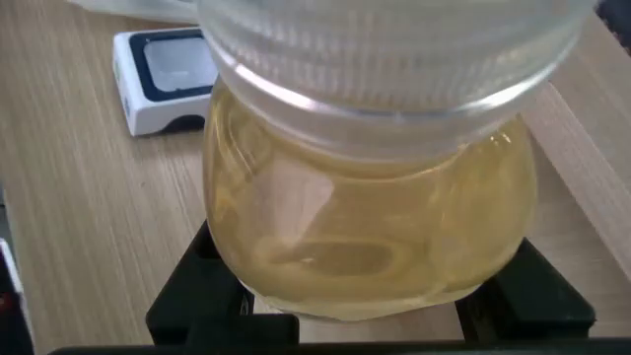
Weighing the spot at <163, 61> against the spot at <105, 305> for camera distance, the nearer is the spot at <105, 305>.
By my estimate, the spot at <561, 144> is 0.246 meters from the camera.
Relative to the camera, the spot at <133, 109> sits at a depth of 0.313 meters.
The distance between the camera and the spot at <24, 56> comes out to 0.335 meters.
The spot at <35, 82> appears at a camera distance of 0.329 meters.
